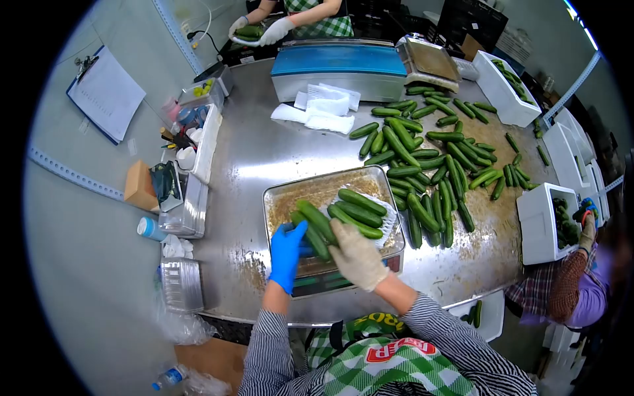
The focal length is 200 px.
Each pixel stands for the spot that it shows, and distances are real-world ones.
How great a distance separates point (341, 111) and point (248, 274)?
0.663m

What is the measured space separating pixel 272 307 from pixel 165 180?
0.487 metres

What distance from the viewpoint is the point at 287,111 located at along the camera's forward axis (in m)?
0.728

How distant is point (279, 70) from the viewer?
23.97 inches

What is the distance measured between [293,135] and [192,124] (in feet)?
1.355

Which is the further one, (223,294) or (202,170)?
(202,170)

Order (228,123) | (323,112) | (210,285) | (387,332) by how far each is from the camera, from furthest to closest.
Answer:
1. (228,123)
2. (323,112)
3. (210,285)
4. (387,332)

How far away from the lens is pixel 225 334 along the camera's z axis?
1.818 ft

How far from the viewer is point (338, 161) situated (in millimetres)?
677

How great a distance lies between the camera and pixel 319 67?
615mm

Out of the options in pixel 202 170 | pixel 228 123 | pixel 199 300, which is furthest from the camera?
pixel 228 123

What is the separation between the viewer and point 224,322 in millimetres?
567

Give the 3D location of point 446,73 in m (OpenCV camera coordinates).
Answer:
(0.557, -0.614, 0.716)

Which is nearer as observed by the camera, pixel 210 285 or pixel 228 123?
pixel 210 285

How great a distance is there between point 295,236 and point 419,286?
16.94 inches

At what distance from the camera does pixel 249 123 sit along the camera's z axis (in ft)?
2.528

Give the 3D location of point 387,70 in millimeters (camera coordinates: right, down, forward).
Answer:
(208, -480, 612)

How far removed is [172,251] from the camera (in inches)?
21.70

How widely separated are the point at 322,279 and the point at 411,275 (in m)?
0.276

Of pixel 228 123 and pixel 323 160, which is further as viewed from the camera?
pixel 228 123

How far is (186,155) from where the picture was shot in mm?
564

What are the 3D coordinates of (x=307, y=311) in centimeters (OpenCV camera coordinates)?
(-7.0, 33.8, 54.6)

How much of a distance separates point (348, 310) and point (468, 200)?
1.867ft
